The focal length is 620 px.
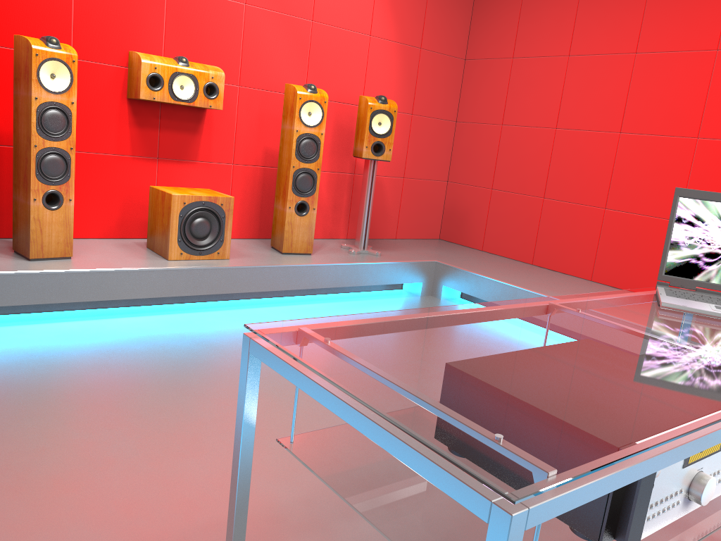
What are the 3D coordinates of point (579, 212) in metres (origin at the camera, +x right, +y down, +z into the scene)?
(1.52, -0.40, 4.34)

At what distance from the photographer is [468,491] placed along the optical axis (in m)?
0.62

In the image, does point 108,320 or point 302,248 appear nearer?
point 108,320

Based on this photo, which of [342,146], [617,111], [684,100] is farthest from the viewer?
[342,146]

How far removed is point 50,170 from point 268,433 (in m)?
1.77

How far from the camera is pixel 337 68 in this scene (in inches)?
174

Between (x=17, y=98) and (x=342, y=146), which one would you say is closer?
(x=17, y=98)

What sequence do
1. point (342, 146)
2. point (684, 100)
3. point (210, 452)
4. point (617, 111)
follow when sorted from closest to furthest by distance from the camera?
1. point (210, 452)
2. point (684, 100)
3. point (617, 111)
4. point (342, 146)

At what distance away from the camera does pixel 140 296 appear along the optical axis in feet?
10.3

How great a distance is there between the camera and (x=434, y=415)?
74cm

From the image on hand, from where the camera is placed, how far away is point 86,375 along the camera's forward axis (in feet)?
7.86

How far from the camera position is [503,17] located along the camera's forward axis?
4.81 metres

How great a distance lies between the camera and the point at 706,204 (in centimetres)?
169

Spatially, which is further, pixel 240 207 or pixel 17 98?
pixel 240 207

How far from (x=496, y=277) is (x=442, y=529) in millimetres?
3222

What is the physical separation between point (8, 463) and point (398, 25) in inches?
156

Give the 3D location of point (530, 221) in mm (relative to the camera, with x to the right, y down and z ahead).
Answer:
(1271, -366, 4668)

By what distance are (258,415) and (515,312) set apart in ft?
4.08

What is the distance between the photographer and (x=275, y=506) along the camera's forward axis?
67.1 inches

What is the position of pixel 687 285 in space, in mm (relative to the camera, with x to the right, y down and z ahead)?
(880, 41, 1680)

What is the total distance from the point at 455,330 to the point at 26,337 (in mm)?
2287

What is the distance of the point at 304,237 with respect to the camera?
3948mm

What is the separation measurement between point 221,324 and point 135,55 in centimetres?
160
